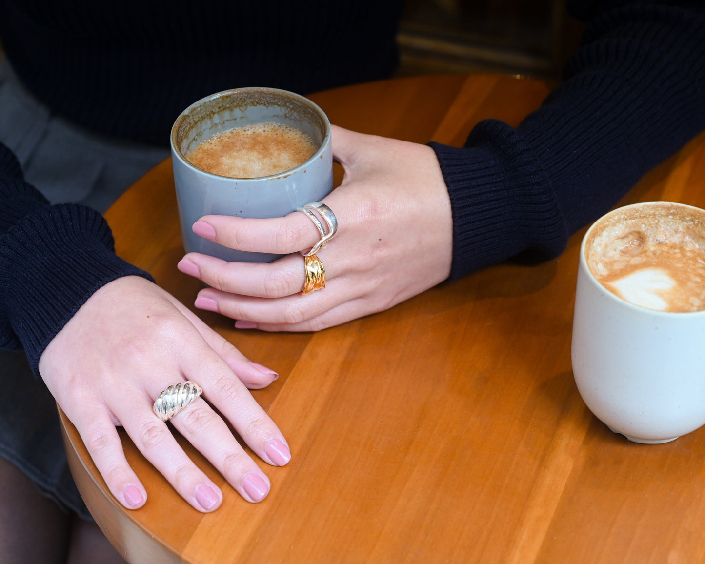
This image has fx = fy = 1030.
Operator: Is the gray ceramic mug at x=246, y=190's width bigger than 10 cm?
A. No B. Yes
Robot: A
Operator: How far does the camera sit from the gray ceramic mug at x=246, y=190?
A. 13 cm B. 25 cm C. 7 cm D. 50 cm
Robot: D
